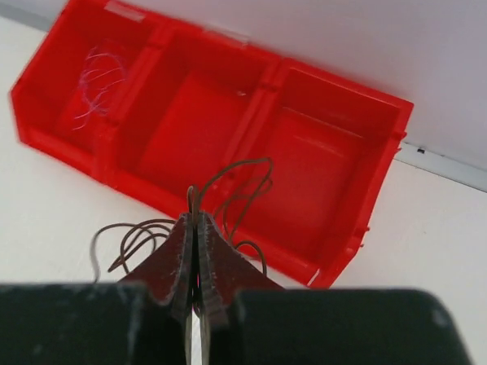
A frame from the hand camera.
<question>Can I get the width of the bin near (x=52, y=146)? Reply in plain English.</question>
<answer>The real-world width of the bin near (x=52, y=146) is close to 18.0 cm.</answer>
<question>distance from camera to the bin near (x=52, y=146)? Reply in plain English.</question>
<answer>The bin near (x=52, y=146) appears at a camera distance of 37.7 cm.</answer>
